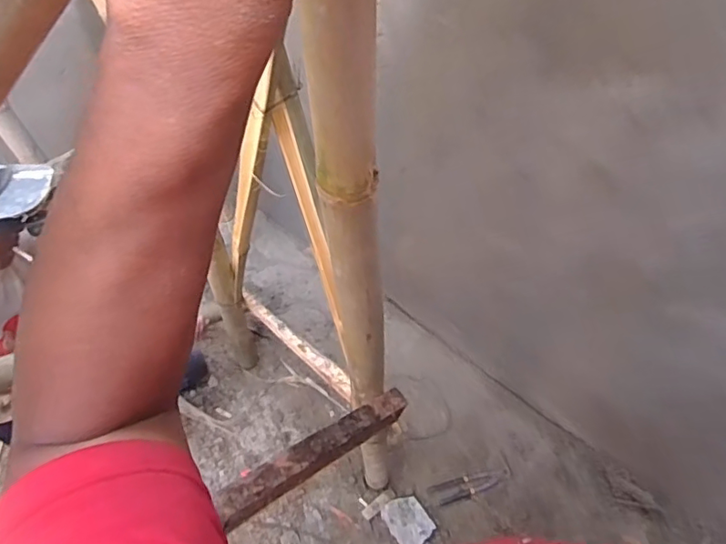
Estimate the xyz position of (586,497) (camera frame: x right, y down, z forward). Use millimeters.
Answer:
(567, 583, 1574)

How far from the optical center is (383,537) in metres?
1.497

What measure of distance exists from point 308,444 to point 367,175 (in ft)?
1.528

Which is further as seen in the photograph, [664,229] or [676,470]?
[676,470]

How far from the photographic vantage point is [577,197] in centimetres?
121.8

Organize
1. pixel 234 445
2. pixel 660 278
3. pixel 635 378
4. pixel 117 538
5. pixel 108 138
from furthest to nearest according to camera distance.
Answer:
pixel 234 445 → pixel 635 378 → pixel 660 278 → pixel 117 538 → pixel 108 138

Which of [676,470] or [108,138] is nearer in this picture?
[108,138]

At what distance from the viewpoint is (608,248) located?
127.0 centimetres

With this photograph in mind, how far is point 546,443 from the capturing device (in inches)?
63.46

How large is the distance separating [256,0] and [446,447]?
1556 mm

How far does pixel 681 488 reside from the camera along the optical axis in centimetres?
144.6

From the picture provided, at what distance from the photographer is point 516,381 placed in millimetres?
1617

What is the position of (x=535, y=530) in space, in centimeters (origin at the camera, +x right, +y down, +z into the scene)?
(43.2, 66.6, 155.0)

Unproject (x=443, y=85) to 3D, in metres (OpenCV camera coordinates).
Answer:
(0.157, -0.382, 1.156)

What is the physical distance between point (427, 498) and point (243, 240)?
92.5 centimetres

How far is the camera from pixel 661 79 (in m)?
0.879

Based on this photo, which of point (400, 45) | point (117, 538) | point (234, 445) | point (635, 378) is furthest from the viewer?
point (234, 445)

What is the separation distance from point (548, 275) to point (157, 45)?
132.3cm

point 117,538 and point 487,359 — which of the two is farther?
point 487,359

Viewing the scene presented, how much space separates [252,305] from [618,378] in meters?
0.896

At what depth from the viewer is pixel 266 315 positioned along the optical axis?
1.358 meters

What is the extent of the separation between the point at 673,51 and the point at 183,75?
0.835 meters

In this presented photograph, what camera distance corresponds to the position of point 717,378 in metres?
1.273
